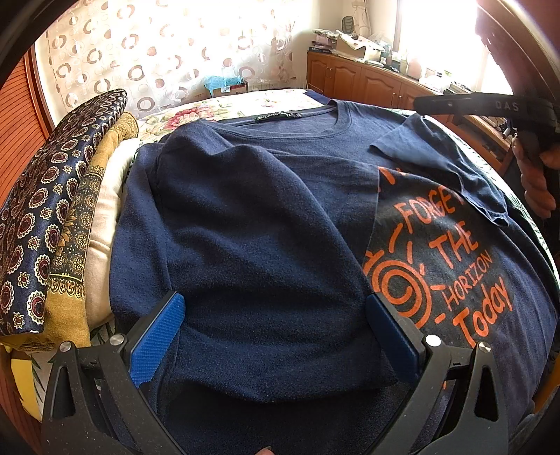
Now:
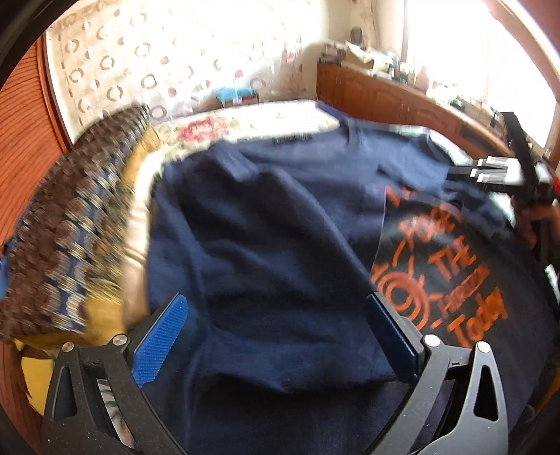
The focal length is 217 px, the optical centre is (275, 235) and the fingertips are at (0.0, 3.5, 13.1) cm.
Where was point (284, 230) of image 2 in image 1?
[264, 213]
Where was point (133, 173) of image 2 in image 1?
[104, 159]
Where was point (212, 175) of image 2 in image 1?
[185, 156]
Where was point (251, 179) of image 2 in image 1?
[229, 159]
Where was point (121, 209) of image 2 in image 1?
[88, 197]
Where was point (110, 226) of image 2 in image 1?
[74, 216]
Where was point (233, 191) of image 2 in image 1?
[208, 173]
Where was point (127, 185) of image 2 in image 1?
[96, 172]
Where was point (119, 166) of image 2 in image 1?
[86, 152]
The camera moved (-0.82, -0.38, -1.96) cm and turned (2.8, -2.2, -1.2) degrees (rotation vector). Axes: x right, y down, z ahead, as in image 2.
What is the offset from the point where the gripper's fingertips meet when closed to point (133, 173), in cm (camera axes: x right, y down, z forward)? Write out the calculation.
Same point in image 1: (104, 159)
Lens distortion: too large to triangulate
Estimated depth ≈ 15.7 cm
Right of the camera ≈ -12.5 cm
Down from the camera ≈ -5.5 cm
Offset = (right, down, depth) − fingertips = (-12.5, -5.5, 15.7) − (0.0, 3.5, 13.1) = (-12.5, -9.0, 2.6) cm
Between the fingers? no
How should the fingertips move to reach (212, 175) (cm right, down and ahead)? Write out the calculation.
Same point in image 1: (185, 156)
Lens distortion: too large to triangulate
Estimated depth ≈ 17.1 cm
Right of the camera ≈ -5.2 cm
Down from the camera ≈ -5.0 cm
Offset = (right, down, depth) − fingertips = (-5.2, -5.0, 17.1) − (0.0, 3.5, 13.1) = (-5.2, -8.5, 4.0) cm
Between the fingers? no
